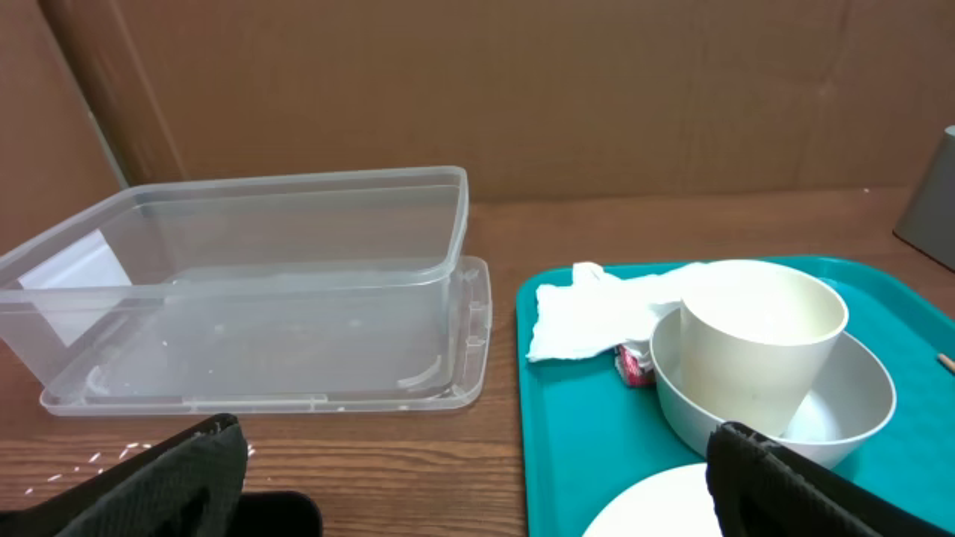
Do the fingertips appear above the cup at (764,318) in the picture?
No.
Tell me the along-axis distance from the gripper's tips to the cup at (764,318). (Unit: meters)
Measured along the approach axis, the fingertips are short of the cup at (764,318) by 0.157 meters.
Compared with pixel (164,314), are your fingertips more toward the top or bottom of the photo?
The fingertips are closer to the bottom edge than pixel (164,314).
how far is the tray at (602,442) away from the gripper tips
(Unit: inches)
The Euclidean distance from the gripper fingertips to the tray at (602,442) is 8.6 inches.
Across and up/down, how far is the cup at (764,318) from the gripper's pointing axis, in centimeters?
The sideways and vertical offset from the gripper's axis to the cup at (764,318) is 15.7 centimeters to the right and 6.9 centimeters down.
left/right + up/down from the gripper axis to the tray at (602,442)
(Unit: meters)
Aligning the claw with the tray at (602,442) in gripper coordinates takes 0.073 meters to the right and 0.147 meters down.
